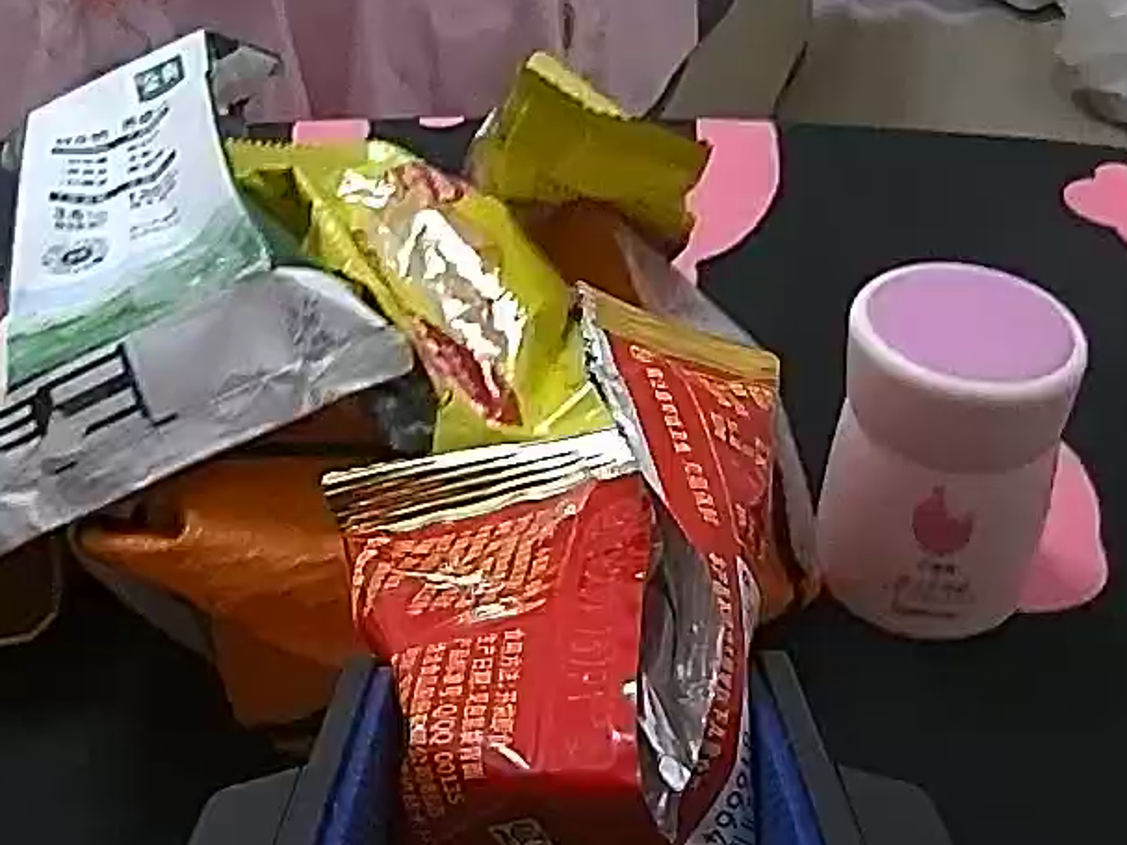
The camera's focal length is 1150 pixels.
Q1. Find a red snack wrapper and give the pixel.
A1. (544, 682)

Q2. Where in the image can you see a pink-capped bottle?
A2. (953, 459)

